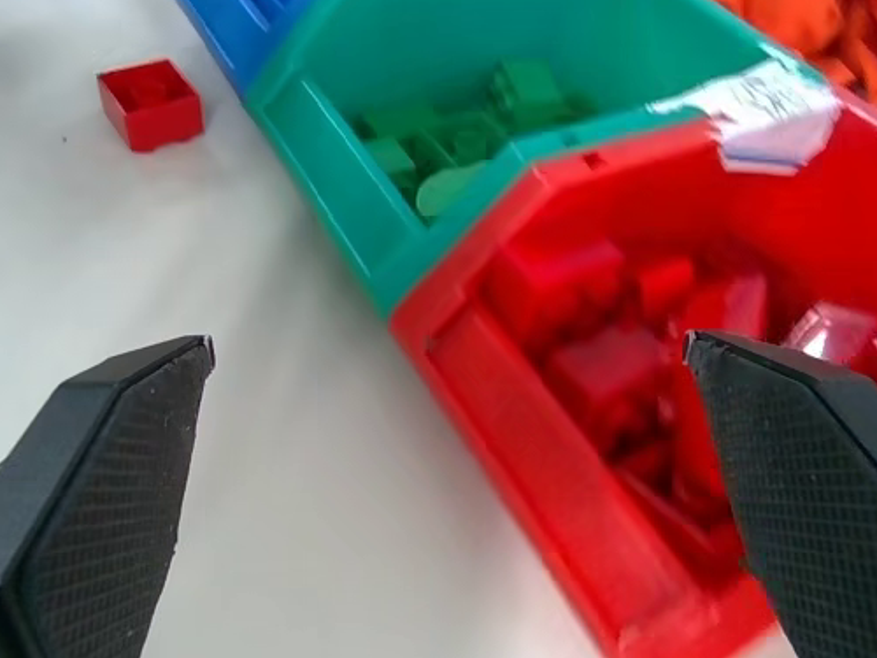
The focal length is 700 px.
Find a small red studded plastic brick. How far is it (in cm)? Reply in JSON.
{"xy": [151, 106], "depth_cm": 29.8}
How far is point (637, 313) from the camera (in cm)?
20.4
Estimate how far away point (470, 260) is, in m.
0.201
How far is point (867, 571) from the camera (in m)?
0.065
